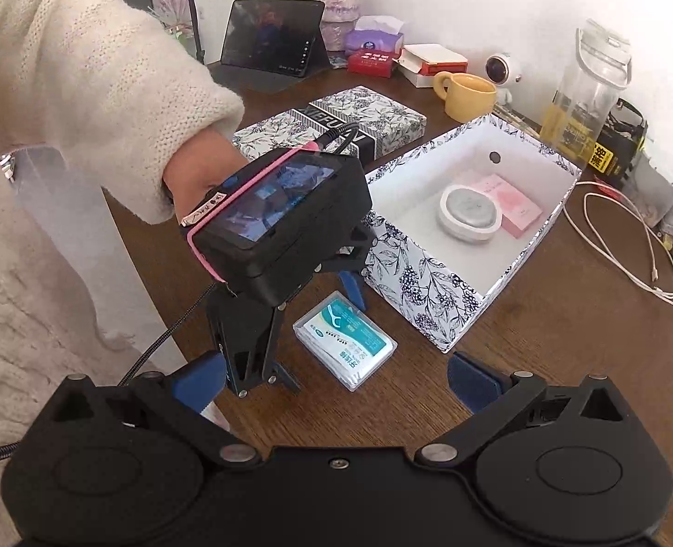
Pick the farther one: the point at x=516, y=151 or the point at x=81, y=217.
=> point at x=81, y=217
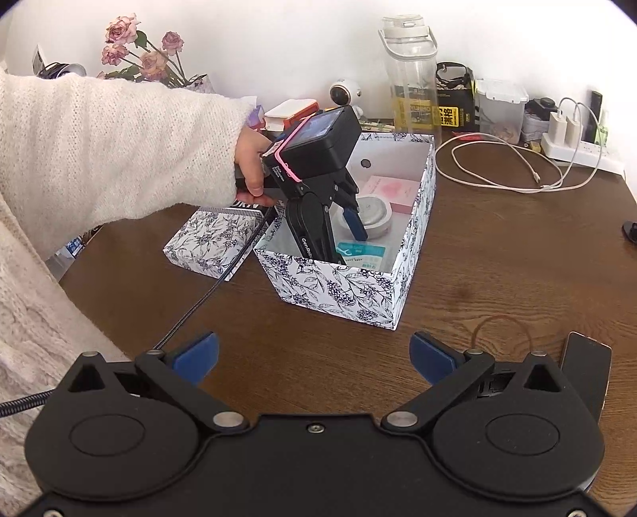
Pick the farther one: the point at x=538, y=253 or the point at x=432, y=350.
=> point at x=538, y=253
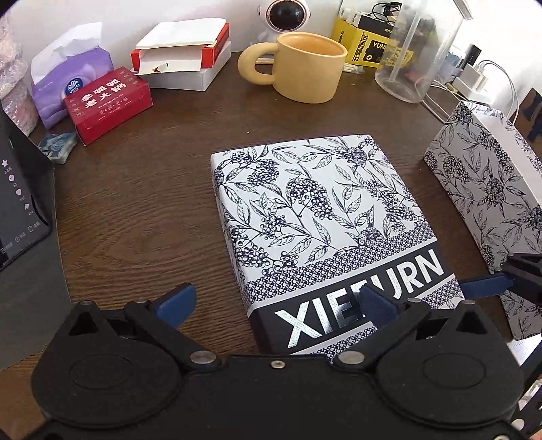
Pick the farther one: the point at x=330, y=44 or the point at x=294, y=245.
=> point at x=330, y=44
